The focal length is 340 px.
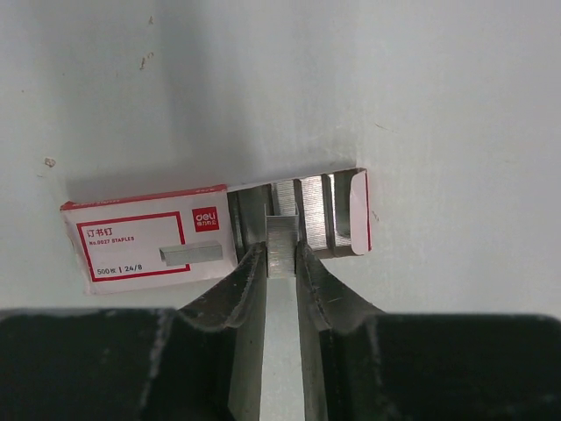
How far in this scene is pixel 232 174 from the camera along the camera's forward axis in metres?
0.149

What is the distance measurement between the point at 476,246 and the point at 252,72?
0.136 metres

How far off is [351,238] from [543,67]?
0.114 meters

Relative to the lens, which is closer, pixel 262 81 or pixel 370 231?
pixel 262 81

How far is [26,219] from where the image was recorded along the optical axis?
14.5cm

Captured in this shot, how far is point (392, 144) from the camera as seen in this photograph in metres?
0.153

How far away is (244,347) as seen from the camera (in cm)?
6.2

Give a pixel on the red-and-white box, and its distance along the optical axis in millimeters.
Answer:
(140, 246), 142 millimeters

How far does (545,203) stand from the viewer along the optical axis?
0.555ft

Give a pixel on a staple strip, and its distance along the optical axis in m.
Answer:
(281, 231), 0.141 m

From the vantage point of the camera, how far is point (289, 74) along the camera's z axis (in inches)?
5.52

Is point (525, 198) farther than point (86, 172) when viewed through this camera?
Yes

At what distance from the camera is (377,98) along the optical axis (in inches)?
5.77

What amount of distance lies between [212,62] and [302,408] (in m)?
0.180

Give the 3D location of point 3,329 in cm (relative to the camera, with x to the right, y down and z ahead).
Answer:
(-2.8, 1.2, 3.4)

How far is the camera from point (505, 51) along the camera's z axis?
0.146 metres

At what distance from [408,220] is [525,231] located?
0.209 feet

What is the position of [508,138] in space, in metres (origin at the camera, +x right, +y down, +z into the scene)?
(0.104, -0.035, 0.158)
